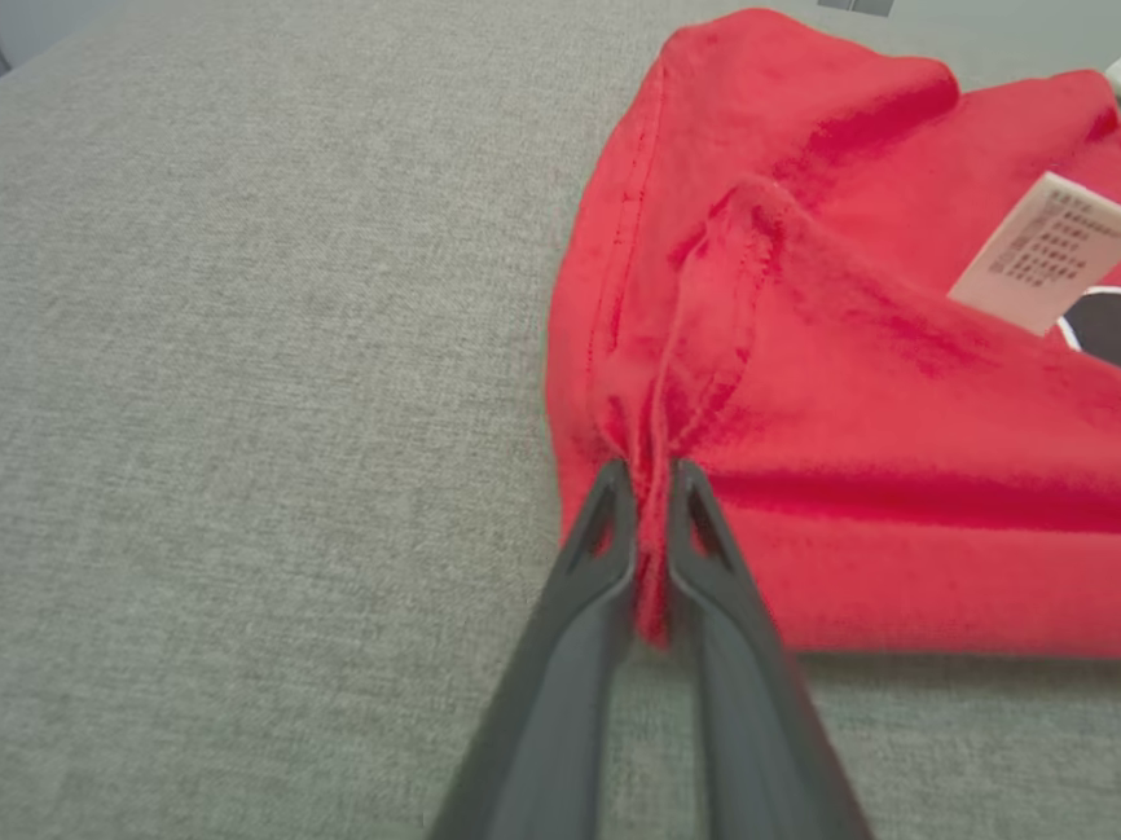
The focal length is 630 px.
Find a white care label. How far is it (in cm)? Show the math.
Position in the image: (1051, 251)
Edge pixels: (1007, 320), (1103, 197)
Size in the image = sqrt((1103 - 1007)^2 + (320 - 197)^2) = 156 px
True size ≈ 3.3 cm
Depth = focal length * true size / size in the image = 630 * 3.3 / 156 = 13.3 cm
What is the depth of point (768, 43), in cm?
21.1
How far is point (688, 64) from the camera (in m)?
0.212
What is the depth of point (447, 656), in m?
0.116
